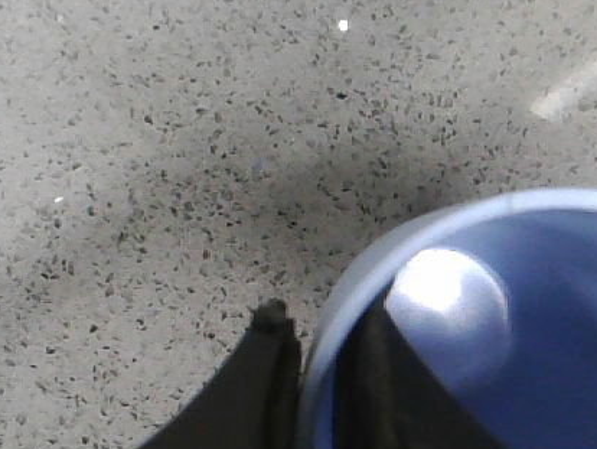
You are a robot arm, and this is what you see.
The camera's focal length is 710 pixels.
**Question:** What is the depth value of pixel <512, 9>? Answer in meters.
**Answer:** about 0.227 meters

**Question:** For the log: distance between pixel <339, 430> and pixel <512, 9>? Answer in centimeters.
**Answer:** about 16.8 centimeters

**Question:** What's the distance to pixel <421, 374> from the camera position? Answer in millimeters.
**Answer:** about 96 millimeters

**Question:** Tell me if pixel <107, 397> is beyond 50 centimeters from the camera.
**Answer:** no

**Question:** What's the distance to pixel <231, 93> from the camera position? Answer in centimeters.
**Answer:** about 22.6 centimeters

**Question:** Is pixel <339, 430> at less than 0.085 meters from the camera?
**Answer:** no

